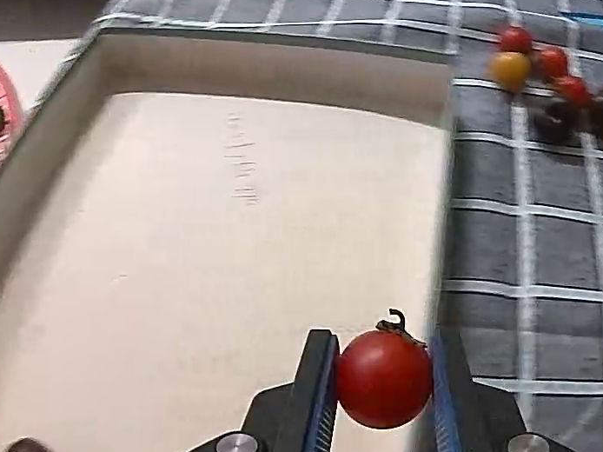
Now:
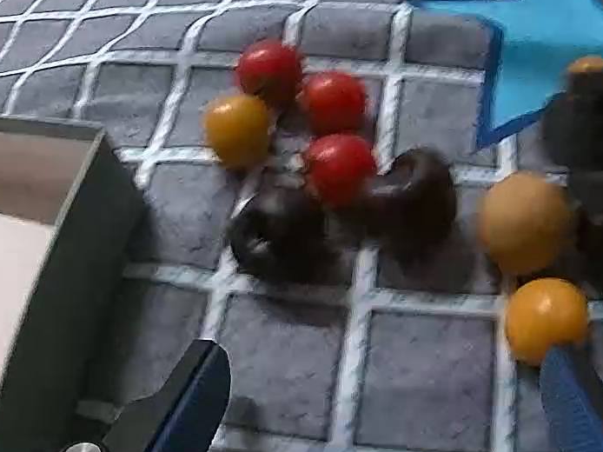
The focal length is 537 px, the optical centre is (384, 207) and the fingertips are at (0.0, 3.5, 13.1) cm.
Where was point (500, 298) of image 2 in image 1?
out of view
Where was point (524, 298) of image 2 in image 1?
out of view
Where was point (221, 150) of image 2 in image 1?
[503, 81]
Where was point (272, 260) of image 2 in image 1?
[559, 130]
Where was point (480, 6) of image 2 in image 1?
out of view
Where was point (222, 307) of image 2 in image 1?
[525, 154]
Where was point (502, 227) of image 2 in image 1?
out of view
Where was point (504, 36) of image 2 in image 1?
out of view
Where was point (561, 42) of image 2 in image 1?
out of view
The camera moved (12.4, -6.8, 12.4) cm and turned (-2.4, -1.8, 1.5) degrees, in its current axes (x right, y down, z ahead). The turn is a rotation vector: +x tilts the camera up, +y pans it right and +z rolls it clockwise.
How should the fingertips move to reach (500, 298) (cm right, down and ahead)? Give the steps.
In image 1: out of view, so can't triangulate
Depth by eye ≈ 14.1 cm
Right of the camera = (x - centre x) * depth / focal length = (500 - 384) * 14.1 / 537 = 3.0 cm
Down from the camera = (y - centre y) * depth / focal length = (298 - 207) * 14.1 / 537 = 2.4 cm
Offset = (right, down, depth) - fingertips = (3.0, 2.4, 14.1) - (0.0, 3.5, 13.1) = (3.0, -1.1, 1.0) cm
Between the fingers? maybe
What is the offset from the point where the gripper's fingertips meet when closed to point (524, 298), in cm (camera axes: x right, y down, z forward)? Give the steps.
In image 1: out of view, so can't triangulate
Depth by eye ≈ 12.5 cm
Right of the camera ≈ 3.4 cm
Down from the camera ≈ 2.2 cm
Offset = (right, down, depth) - fingertips = (3.4, 2.2, 12.5) - (0.0, 3.5, 13.1) = (3.4, -1.3, -0.6) cm
Between the fingers? maybe
